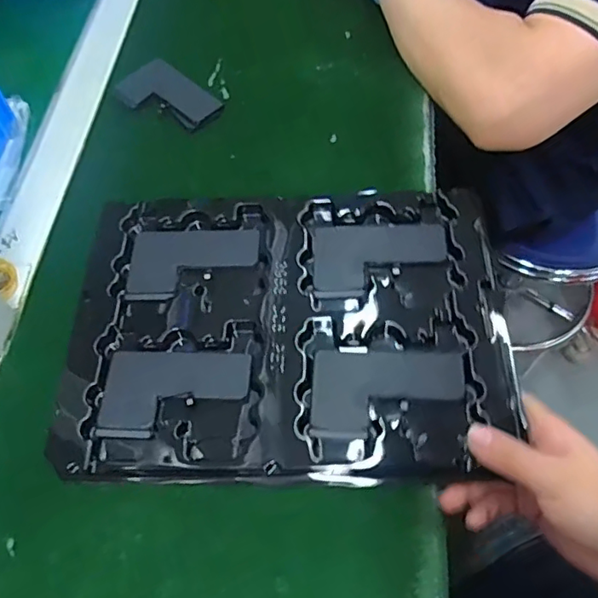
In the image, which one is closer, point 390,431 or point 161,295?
point 390,431

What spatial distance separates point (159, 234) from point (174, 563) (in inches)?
9.17

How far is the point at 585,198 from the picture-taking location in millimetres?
712

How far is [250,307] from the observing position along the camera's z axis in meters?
0.396

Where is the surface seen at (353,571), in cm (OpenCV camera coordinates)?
(3.0, 15.2, 31.3)

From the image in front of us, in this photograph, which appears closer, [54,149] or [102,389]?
[102,389]

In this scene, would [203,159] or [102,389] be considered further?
[203,159]

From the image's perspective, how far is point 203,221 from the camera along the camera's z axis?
1.431 feet

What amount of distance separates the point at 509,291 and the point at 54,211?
90.7cm

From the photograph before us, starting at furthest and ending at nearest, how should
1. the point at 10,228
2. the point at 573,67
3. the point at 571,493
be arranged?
the point at 10,228 → the point at 573,67 → the point at 571,493

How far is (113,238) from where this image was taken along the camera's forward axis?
0.430 m

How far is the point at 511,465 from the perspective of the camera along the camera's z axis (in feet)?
1.012

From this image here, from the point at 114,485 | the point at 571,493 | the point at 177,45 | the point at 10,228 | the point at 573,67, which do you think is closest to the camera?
the point at 571,493

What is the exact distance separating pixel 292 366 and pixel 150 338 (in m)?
0.102

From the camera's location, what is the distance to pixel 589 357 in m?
1.134

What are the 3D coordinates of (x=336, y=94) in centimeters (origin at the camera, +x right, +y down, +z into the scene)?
(3.3, -18.4, 50.5)

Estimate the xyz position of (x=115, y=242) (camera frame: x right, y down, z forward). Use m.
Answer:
(-0.140, -0.043, 0.428)

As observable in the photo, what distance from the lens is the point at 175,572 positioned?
0.321 meters

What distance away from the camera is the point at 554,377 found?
1116mm

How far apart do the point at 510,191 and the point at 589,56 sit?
0.289 meters

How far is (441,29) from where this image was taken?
44.5 cm

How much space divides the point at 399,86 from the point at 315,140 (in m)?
0.094

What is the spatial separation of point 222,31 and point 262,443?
1.364ft
